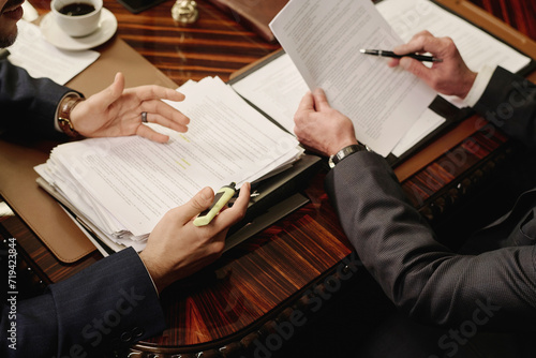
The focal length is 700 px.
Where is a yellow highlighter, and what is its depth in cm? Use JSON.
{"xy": [216, 205], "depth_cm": 91.6}
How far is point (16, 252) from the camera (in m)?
0.955
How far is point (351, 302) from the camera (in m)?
1.248
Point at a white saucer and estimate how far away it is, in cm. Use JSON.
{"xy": [79, 42], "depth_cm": 115.5}
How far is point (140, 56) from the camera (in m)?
1.162
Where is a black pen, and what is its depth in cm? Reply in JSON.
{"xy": [400, 56], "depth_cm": 110.6}
